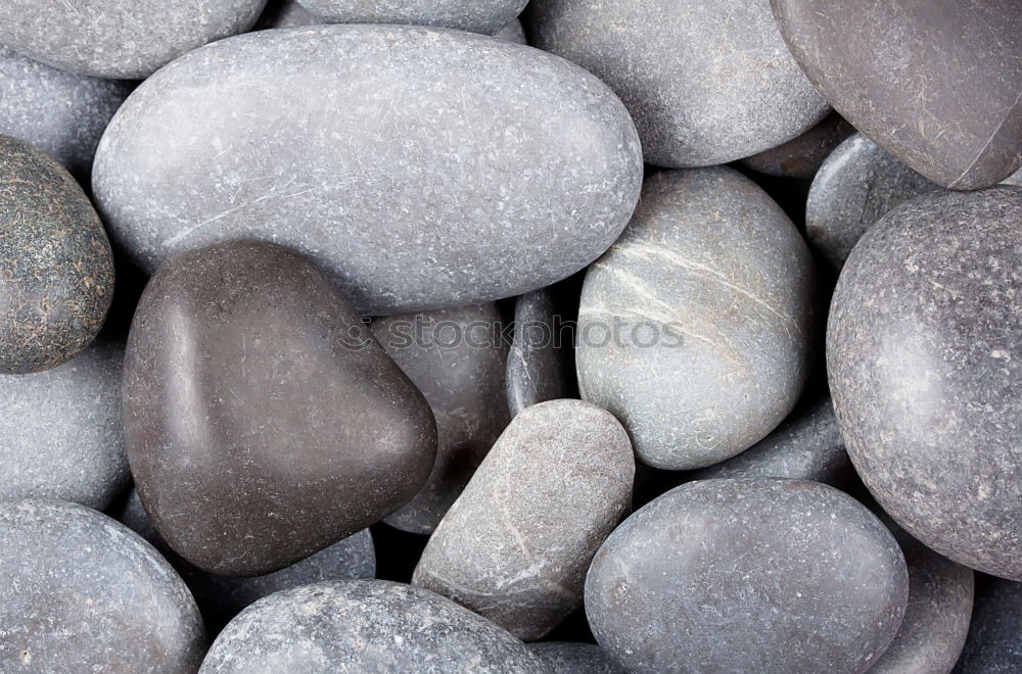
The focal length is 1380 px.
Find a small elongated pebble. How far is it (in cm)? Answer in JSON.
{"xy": [698, 320], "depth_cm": 18.7}
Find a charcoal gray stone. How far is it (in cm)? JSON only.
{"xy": [367, 177], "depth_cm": 18.0}
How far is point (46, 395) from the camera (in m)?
0.189
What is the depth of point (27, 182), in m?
0.178
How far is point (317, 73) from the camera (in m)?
0.180
